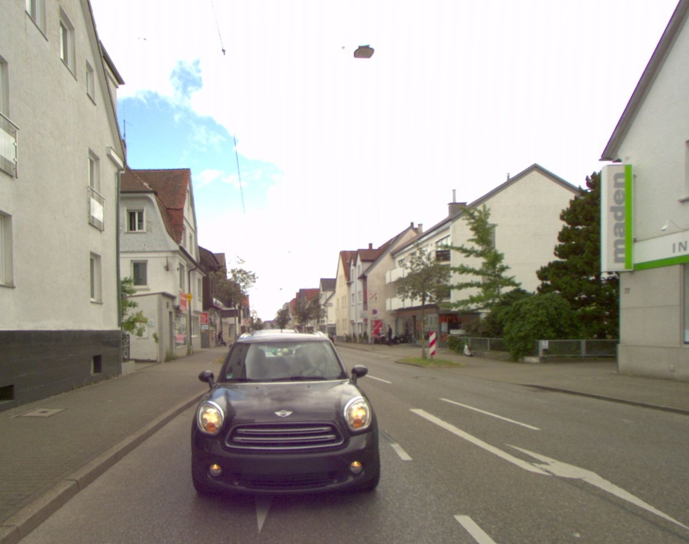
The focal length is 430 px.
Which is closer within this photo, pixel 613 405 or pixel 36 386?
pixel 36 386

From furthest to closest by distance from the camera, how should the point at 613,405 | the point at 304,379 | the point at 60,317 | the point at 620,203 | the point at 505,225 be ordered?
1. the point at 505,225
2. the point at 620,203
3. the point at 613,405
4. the point at 60,317
5. the point at 304,379

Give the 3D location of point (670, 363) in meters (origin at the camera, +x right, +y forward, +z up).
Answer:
(8.46, 12.78, -2.55)

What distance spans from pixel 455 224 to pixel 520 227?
4.50 meters

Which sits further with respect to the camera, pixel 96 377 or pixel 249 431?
pixel 96 377

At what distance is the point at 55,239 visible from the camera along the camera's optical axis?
9189mm

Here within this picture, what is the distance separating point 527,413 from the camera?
29.4 feet

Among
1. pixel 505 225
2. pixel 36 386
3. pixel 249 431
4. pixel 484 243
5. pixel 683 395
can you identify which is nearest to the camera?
pixel 249 431

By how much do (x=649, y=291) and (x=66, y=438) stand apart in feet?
49.5

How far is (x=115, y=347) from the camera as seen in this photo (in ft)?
41.5

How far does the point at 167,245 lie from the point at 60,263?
535 inches

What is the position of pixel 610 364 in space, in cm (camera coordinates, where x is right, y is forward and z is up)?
(995, 1810, -373)

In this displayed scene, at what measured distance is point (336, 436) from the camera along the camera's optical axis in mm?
3524

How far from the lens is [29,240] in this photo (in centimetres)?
811

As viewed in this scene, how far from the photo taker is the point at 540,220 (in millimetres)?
33753

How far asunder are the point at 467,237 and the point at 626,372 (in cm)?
1940

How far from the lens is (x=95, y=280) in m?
11.7

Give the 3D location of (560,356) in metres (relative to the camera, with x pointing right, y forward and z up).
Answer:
(8.53, 18.86, -3.55)

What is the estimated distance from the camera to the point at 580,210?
20476 millimetres

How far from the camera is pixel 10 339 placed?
7071 mm

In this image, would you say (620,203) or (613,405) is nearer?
(613,405)

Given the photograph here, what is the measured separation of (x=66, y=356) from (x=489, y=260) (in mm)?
22643

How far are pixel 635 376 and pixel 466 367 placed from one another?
18.7 ft
